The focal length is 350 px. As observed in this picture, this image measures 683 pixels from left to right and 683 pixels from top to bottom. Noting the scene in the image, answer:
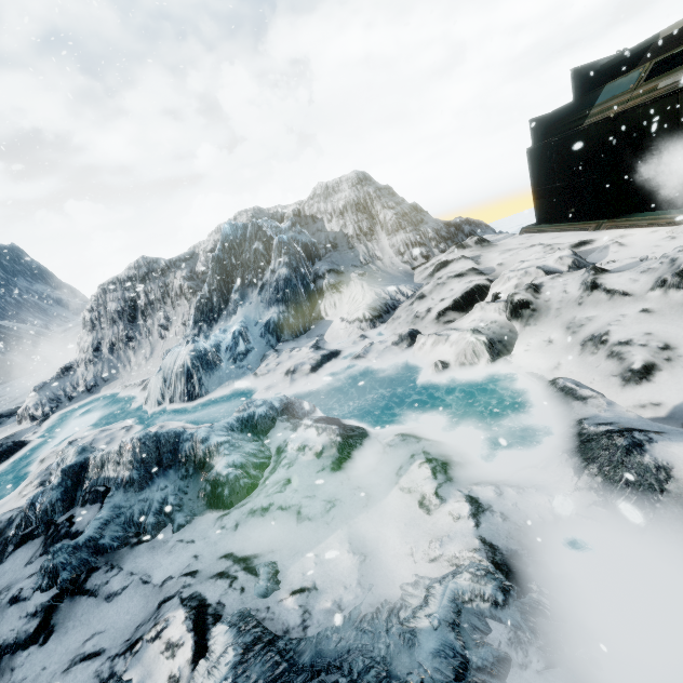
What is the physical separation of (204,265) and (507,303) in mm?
16376

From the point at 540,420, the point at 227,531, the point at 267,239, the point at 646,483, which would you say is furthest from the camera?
the point at 267,239

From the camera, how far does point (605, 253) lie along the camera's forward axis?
8.39 meters

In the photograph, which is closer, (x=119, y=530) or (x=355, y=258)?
(x=119, y=530)

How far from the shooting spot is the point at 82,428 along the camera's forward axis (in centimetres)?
1237

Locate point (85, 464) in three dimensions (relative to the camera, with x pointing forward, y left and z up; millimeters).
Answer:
(6357, 4717, -2258)

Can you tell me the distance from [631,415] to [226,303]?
14002mm

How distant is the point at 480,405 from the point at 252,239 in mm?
13759

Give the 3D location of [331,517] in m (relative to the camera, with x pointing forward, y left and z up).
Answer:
(4.49, 0.13, -2.28)

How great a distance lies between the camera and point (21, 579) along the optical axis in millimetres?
4750

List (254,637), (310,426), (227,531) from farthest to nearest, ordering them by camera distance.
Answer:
(310,426), (227,531), (254,637)

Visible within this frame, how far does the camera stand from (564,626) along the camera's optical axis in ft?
9.40

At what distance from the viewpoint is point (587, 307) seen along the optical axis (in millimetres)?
6369

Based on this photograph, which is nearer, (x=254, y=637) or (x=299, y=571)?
(x=254, y=637)

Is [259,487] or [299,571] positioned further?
[259,487]

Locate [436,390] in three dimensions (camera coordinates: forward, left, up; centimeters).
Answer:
(715, -195, -101)

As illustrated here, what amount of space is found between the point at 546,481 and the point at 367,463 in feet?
7.92

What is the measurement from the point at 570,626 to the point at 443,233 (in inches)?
581

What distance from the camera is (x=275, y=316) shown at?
1336 centimetres

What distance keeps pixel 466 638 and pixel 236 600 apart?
231cm

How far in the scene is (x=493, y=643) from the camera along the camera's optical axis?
2776 mm

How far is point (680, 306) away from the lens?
17.3 feet

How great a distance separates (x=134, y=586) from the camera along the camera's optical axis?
4362mm
